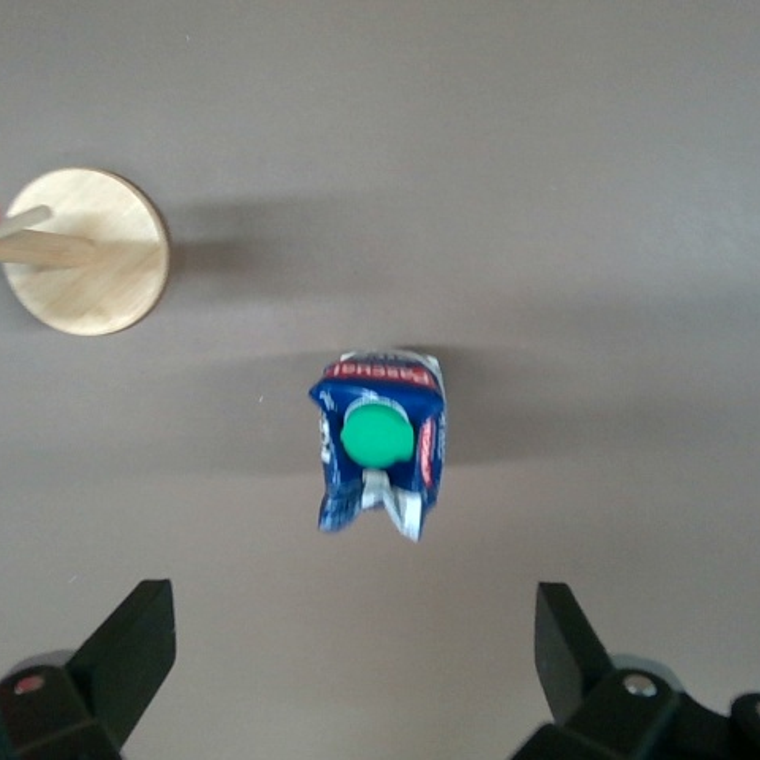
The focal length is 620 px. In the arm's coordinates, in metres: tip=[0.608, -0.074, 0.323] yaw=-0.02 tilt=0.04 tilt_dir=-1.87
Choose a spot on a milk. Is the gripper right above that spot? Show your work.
Milk: pixel (380, 442)
Where the gripper would land: (374, 481)
Error right in the picture ≈ 0.004 m
Error up in the picture ≈ 0.020 m
Picture right, in the arm's axes = (cos(yaw), sin(yaw)) = (cos(-0.02), sin(-0.02)) = (1.000, -0.020)
Picture up, in the arm's axes = (-sin(yaw), cos(yaw)) = (0.020, 1.000)
Move = error right · picture right + error up · picture up = 0.004 · (1.000, -0.020) + 0.020 · (0.020, 1.000) = (0.004, 0.020) m
New position = tip + move = (0.608, -0.074) + (0.004, 0.020) = (0.612, -0.054) m
Length of the move = √(0.004² + 0.020²) = 0.02040 m
Lined up (within 0.02 m)? 0.02040 ≥ 0.02, so no
